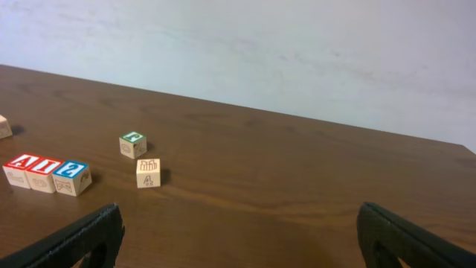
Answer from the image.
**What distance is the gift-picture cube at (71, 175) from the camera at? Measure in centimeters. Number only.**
29.2

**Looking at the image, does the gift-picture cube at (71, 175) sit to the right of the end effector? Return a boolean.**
false

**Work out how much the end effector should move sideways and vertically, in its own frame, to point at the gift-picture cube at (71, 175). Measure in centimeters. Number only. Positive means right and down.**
(-20.1, 9.7)

